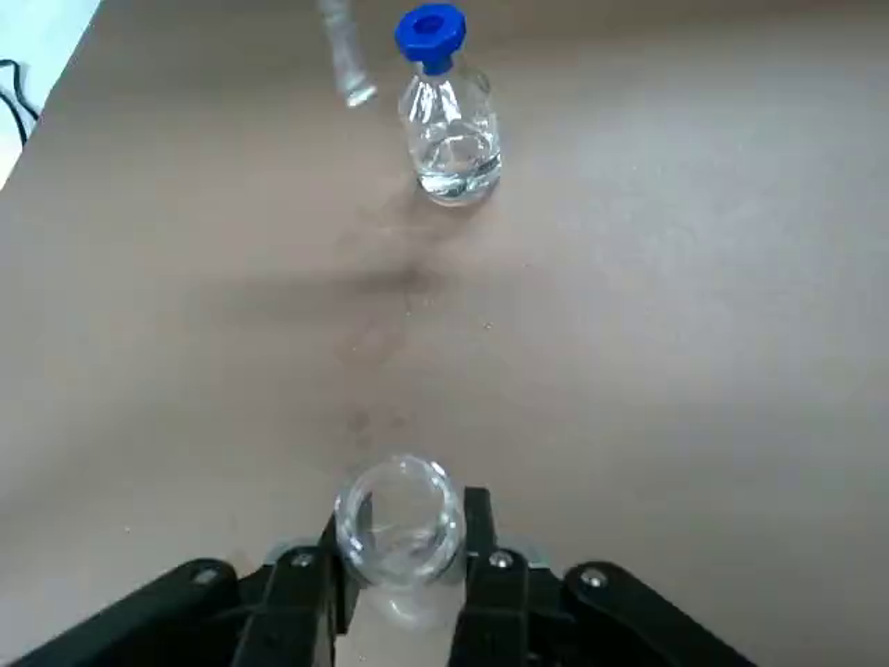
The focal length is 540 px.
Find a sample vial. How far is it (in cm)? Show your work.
Pixel: (400, 520)
Opposite edges: (338, 541), (463, 541)
Apparent size = 463 - 338 = 125 px
Real size: about 2.8 cm
Distance from the camera = focal length * real size / apparent size = 540 * 2.8 / 125 = 12.1 cm
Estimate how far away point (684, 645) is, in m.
0.08
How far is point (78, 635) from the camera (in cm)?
8.7
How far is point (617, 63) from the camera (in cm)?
38.2
